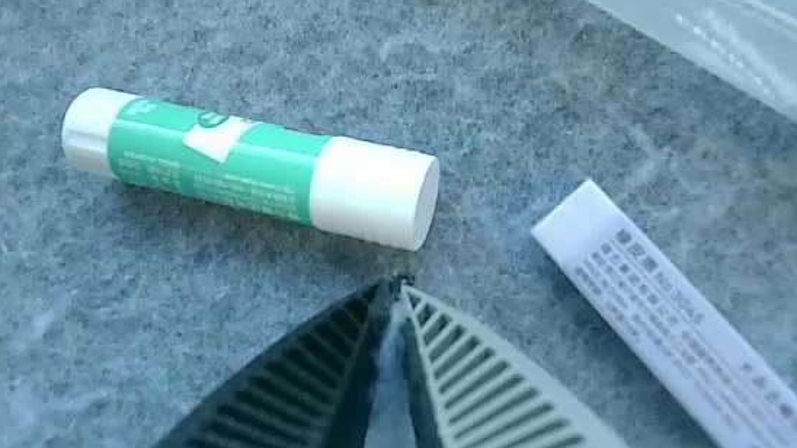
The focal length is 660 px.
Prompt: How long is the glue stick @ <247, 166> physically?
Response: 88 millimeters

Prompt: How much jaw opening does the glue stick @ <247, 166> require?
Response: 20 millimeters

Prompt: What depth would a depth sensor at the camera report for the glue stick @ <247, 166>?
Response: 142 millimeters

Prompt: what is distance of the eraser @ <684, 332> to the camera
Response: 125 millimeters

